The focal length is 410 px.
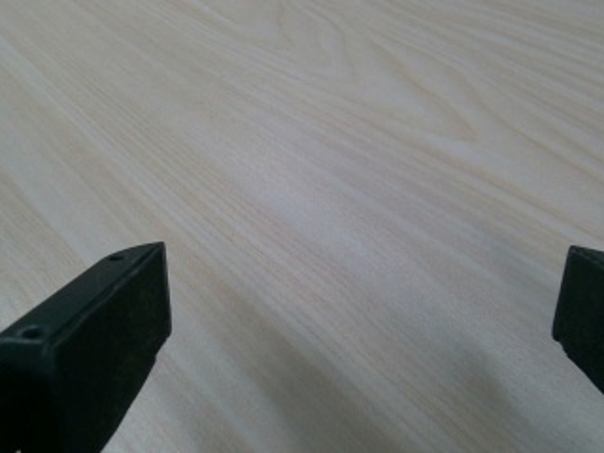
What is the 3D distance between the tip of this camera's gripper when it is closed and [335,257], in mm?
28

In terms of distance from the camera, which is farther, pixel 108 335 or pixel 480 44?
pixel 480 44

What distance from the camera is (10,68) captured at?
0.203 metres

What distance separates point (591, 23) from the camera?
0.180 meters

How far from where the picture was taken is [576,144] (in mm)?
150

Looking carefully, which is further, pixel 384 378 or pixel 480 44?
pixel 480 44

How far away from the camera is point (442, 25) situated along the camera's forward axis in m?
0.189

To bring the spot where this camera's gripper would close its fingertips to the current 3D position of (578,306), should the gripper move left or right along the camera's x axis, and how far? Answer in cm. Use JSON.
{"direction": "right", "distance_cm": 4.1}

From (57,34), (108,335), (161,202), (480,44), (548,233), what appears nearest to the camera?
(108,335)

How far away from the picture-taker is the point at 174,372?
0.415 feet

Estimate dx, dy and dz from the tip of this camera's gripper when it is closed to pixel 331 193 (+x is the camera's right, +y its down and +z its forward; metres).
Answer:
(-0.003, -0.019, 0.039)

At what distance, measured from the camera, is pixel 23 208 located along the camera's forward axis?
162 mm

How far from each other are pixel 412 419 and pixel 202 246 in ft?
0.286

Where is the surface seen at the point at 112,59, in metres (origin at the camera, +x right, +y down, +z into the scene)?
(-0.090, -0.080, 0.199)

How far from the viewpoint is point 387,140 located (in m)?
0.160

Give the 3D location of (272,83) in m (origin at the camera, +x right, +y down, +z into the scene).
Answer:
(-0.013, -0.063, 0.181)

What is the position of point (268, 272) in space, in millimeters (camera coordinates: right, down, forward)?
(-11, 16, 139)

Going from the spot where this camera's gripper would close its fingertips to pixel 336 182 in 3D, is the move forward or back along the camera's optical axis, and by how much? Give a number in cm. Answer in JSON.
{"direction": "forward", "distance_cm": 4.1}

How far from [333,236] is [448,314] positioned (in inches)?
1.78

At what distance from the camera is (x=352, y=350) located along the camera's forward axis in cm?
12.4

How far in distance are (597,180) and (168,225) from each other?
0.156 metres

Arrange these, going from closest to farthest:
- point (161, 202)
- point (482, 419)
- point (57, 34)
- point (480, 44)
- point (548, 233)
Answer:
point (482, 419) → point (548, 233) → point (161, 202) → point (480, 44) → point (57, 34)

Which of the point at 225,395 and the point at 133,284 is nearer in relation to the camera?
the point at 133,284

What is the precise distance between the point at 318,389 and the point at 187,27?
0.181 metres

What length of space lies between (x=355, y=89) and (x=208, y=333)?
0.377 ft

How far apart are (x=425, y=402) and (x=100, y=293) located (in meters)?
0.091

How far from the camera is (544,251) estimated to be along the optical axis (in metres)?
0.132
